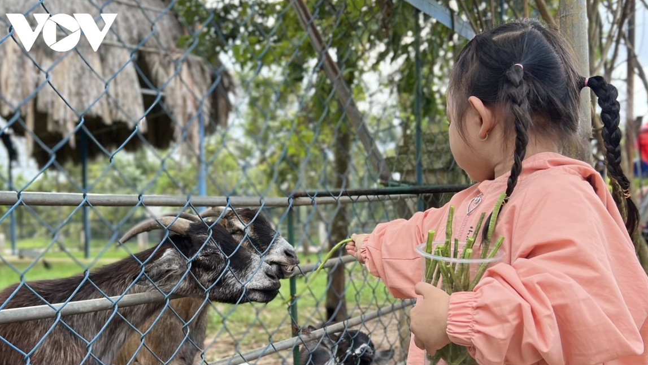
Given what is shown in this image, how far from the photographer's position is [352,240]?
76.8 inches

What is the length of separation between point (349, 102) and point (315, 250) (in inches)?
489

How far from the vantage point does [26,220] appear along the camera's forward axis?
25710 mm

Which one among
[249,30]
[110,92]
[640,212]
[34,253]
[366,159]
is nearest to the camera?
[366,159]

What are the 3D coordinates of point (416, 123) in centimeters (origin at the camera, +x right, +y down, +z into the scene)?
(55, -35, 330)

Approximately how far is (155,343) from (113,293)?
17.1 inches

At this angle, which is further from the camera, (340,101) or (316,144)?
(316,144)

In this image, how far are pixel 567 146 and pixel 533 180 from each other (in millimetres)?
704

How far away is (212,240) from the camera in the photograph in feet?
7.11

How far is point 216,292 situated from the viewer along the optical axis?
2.33 m

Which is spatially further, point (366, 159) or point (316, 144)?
point (316, 144)

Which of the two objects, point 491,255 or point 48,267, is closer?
point 491,255

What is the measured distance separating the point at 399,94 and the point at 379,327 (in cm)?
235

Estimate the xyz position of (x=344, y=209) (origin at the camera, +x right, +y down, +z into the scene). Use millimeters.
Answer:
(189, 245, 5010)

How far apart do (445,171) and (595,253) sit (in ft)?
8.34

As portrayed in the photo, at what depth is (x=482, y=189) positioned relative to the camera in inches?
60.8

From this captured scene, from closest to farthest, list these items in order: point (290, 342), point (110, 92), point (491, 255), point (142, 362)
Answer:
1. point (491, 255)
2. point (290, 342)
3. point (142, 362)
4. point (110, 92)

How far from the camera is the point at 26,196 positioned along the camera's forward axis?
1449 mm

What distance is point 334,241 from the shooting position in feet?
18.3

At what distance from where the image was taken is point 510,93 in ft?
4.44

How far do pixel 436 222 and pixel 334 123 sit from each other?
11.1ft

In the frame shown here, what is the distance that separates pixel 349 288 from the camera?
22.1 feet

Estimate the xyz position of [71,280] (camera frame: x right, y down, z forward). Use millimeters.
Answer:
(-1114, 434, 2442)
